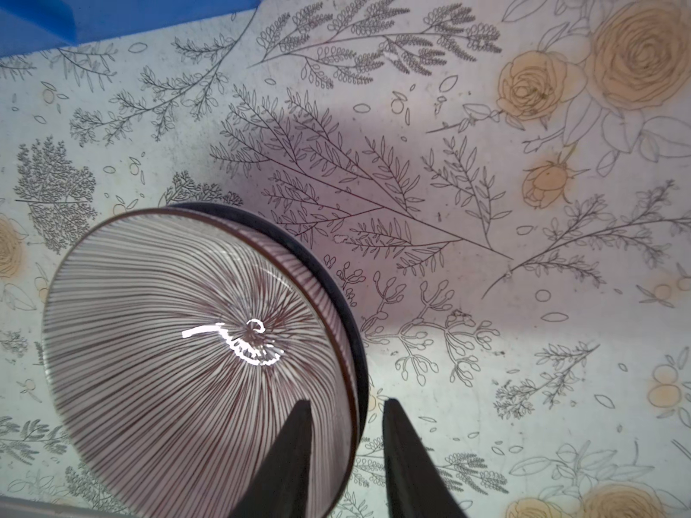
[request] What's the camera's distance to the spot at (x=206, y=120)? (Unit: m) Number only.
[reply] 0.151
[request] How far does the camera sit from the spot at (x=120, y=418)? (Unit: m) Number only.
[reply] 0.120
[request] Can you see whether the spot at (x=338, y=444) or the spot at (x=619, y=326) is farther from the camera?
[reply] spot at (x=619, y=326)
